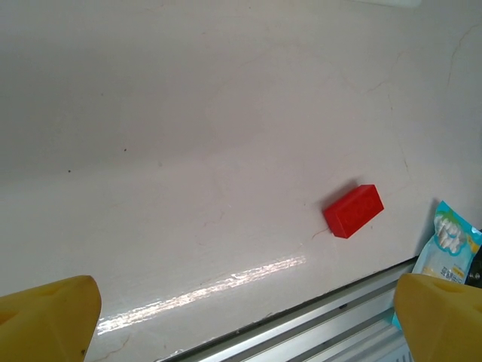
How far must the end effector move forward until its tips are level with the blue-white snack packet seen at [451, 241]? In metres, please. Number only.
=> 0.250
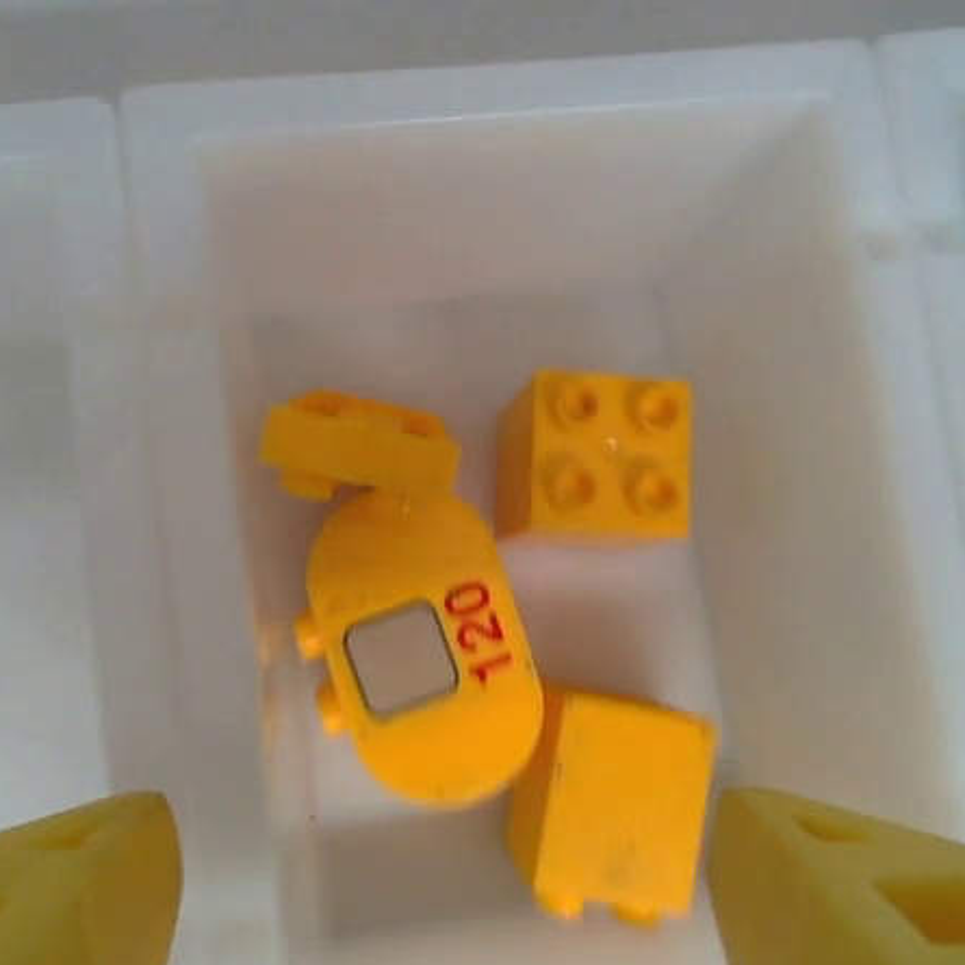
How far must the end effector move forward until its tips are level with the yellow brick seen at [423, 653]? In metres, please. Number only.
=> 0.069
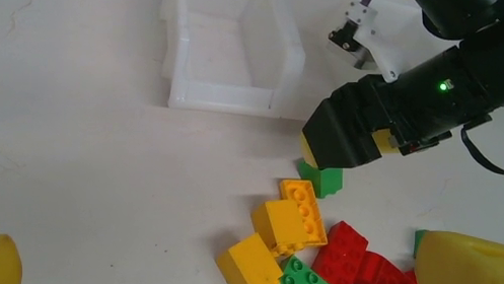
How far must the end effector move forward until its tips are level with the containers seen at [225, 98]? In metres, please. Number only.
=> 0.285
